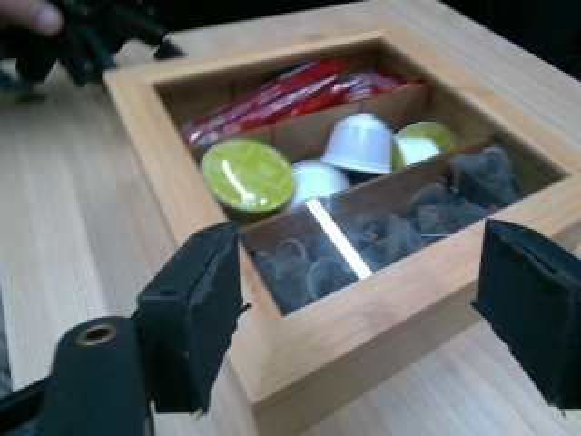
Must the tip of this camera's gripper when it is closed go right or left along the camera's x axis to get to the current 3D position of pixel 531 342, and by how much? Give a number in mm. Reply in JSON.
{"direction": "right", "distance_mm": 28}

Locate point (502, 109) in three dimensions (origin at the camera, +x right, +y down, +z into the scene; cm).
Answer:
(14.7, -7.5, 26.1)

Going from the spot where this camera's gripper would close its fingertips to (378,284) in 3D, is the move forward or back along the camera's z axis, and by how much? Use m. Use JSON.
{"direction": "forward", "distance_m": 0.052}

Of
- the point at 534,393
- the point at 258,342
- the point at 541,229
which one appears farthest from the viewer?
the point at 534,393

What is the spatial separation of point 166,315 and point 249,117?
0.746 ft

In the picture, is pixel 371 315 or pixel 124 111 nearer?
pixel 371 315

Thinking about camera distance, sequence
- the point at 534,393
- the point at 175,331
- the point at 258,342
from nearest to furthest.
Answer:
the point at 175,331 < the point at 258,342 < the point at 534,393

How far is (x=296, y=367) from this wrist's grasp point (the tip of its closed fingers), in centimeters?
5.7

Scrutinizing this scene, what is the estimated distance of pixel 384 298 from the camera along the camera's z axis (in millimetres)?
159

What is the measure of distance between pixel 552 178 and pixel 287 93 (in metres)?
0.18

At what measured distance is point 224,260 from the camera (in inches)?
3.33

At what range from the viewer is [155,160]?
215 millimetres

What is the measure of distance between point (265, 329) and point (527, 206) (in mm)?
152

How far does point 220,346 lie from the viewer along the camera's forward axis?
8.1 centimetres

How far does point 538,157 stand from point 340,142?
0.12 m

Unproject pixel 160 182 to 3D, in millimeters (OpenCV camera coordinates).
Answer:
(-64, -18, 204)

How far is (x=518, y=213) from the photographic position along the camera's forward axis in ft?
0.64

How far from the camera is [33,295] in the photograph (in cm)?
25.6

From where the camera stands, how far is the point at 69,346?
6.5 cm

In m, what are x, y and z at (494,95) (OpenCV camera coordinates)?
(0.146, -0.088, 0.269)

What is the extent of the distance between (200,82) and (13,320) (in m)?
0.19

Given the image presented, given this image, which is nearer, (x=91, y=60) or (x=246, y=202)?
(x=246, y=202)

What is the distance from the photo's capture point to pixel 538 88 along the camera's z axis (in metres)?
0.43

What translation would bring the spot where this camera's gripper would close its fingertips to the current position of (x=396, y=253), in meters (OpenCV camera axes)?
(0.036, 0.012, 0.089)

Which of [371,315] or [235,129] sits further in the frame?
[235,129]

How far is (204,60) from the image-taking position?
28.6 centimetres

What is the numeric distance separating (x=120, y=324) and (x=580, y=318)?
77 millimetres
